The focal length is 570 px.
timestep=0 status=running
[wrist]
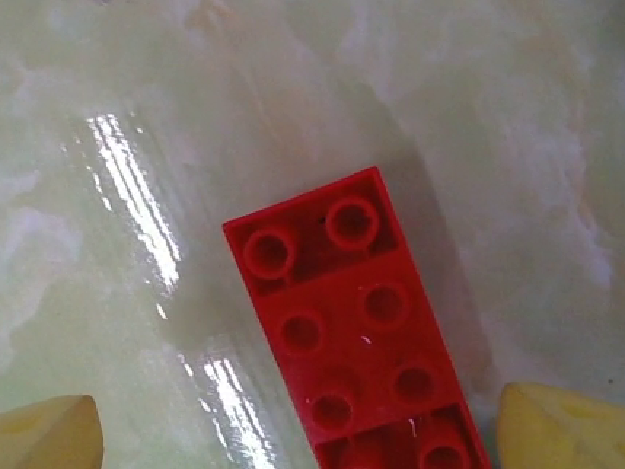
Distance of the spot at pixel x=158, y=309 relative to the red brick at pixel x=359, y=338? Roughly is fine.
50 millimeters
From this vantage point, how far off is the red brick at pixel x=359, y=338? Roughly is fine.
110 millimeters
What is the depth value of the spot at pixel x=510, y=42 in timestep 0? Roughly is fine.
115 millimeters
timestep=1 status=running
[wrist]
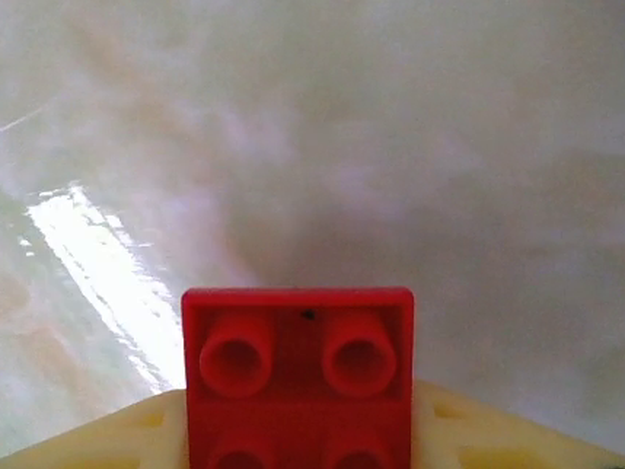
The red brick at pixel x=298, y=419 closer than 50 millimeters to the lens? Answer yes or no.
no
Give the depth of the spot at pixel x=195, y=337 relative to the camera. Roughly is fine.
78 millimeters
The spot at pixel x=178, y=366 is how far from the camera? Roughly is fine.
120 millimeters
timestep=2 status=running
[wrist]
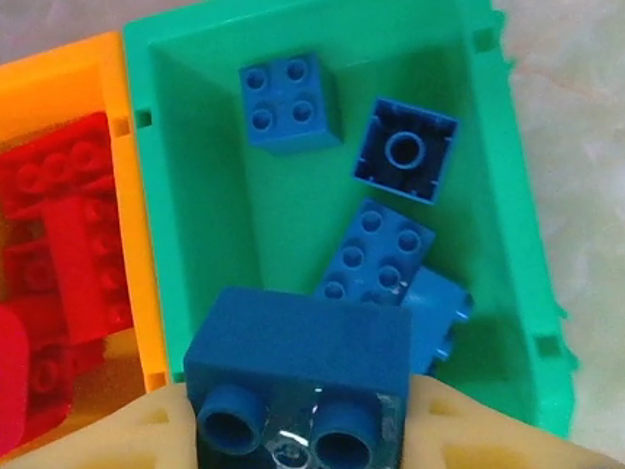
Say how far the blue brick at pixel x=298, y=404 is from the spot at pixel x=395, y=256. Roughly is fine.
149 millimeters
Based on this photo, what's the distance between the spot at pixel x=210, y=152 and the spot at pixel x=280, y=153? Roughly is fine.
33 millimeters
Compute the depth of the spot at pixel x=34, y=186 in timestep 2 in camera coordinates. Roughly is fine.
263 millimeters
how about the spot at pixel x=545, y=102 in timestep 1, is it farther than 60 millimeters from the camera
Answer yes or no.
yes
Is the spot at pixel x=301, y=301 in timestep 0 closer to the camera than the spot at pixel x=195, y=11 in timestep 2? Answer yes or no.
yes
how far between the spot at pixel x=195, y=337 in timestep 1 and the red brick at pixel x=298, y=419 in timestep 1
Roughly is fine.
18 millimeters
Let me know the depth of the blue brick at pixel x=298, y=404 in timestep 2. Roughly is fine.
82 millimeters
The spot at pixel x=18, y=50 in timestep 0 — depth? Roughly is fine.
123 millimeters
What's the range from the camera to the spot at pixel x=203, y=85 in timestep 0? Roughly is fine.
122 millimeters
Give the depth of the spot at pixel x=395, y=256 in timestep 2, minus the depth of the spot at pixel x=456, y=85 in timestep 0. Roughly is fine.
108 millimeters
